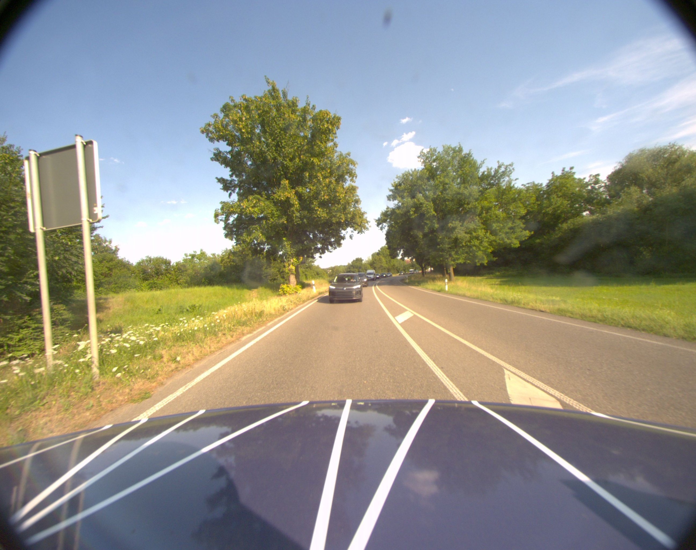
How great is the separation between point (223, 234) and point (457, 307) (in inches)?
799

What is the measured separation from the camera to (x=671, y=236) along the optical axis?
24.8 m

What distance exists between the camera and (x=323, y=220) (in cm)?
1863

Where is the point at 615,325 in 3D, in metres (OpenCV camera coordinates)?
(7.35, 1.33, 6.76)

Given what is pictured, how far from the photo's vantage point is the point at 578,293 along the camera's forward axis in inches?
705

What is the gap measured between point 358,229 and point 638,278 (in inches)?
1086

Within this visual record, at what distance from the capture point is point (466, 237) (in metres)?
23.1

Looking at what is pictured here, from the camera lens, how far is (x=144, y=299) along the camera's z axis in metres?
13.2

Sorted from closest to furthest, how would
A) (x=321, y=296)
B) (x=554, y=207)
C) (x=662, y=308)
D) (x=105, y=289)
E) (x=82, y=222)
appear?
(x=82, y=222), (x=662, y=308), (x=321, y=296), (x=105, y=289), (x=554, y=207)

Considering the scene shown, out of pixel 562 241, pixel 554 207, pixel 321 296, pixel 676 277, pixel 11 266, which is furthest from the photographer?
pixel 554 207

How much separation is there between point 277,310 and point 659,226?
37991 mm

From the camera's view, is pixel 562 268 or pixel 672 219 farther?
pixel 562 268

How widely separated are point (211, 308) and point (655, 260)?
41.1 m

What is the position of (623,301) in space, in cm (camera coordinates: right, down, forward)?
(1527, 133, 1361)

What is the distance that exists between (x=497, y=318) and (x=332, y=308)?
23.1 ft

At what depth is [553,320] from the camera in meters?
7.87

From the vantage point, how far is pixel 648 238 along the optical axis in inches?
1039

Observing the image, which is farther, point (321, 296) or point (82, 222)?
point (321, 296)

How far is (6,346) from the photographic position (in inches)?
188

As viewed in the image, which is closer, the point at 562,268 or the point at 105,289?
the point at 105,289

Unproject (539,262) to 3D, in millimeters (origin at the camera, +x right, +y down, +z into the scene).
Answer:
(36758, -2924, 47333)

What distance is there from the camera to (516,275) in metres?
41.7

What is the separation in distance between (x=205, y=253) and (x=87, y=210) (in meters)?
51.0
